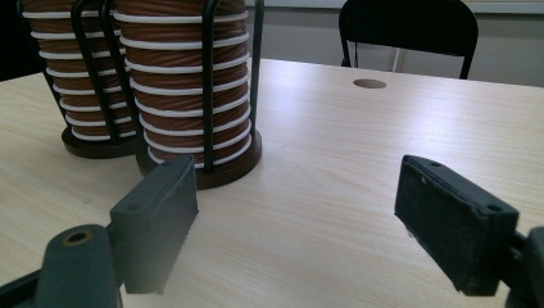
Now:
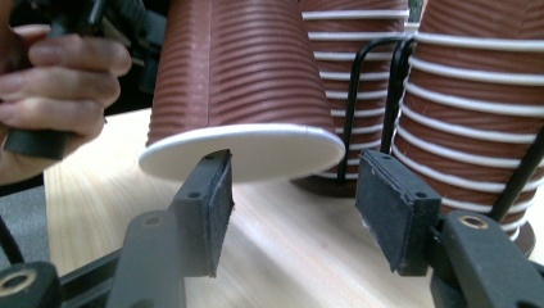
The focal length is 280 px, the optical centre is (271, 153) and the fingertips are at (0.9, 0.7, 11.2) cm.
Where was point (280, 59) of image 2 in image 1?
out of view
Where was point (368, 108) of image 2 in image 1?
[108, 67]
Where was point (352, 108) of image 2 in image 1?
[92, 69]
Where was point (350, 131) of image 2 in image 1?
[103, 91]
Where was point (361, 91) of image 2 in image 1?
[96, 51]
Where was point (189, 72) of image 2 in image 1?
out of view
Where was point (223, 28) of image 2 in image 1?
out of view
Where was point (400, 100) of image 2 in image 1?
[125, 54]
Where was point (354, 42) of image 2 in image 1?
[67, 2]
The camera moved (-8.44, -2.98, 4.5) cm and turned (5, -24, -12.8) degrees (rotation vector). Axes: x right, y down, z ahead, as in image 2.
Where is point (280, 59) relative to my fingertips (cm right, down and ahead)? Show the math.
Same point in image 1: out of view, so can't triangulate
Estimated depth ≈ 11.9 cm
Right of the camera = (x − centre x) × depth ÷ focal length = (280 − 271) × 11.9 ÷ 280 = 0.4 cm
Down from the camera = (y − centre y) × depth ÷ focal length = (59 − 153) × 11.9 ÷ 280 = -4.0 cm
From the fingertips = (right, down, depth) − fingertips = (0.4, -4.0, 11.9) − (0.9, 0.7, 11.2) = (-0.5, -4.7, 0.7) cm
Between the fingers? no
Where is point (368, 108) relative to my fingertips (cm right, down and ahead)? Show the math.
Same point in image 1: (108, 67)
Lens distortion: small
Without the rotation = (108, 67) rotated by (-5, 24, 12.8) degrees = (258, 85)
Shift in x = 258 − 368 = -110 px
Pixels from centre = 258 − 271 = -13 px
Depth = (focal length × move right − pixels from centre × move ahead) ÷ shift = (280 × (-8.44) − (-13) × 4.5) ÷ (-110) = (-2363.2 − (-58.5)) ÷ (-110) = -2304.7 ÷ (-110) = 21.0 cm
Right of the camera = (x − centre x) × depth ÷ focal length = (368 − 271) × 21.0 ÷ 280 = 7.3 cm
Down from the camera = (y − centre y) × depth ÷ focal length = (108 − 153) × 21.0 ÷ 280 = -3.4 cm
From the fingertips = (right, down, depth) − fingertips = (7.3, -3.4, 21.0) − (0.9, 0.7, 11.2) = (6.4, -4.1, 9.8) cm
Between the fingers? no
